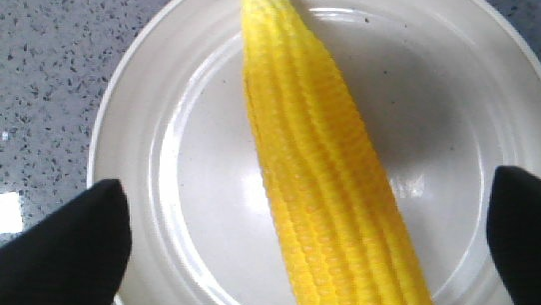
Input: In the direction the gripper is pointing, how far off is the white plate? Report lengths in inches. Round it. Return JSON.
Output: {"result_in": 4}
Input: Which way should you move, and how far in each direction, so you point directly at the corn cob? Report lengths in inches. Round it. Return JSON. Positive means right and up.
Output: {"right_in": 1, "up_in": -2}
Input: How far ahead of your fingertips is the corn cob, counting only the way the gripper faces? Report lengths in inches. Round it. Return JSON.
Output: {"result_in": 1}
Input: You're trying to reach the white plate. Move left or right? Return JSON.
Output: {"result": "right"}
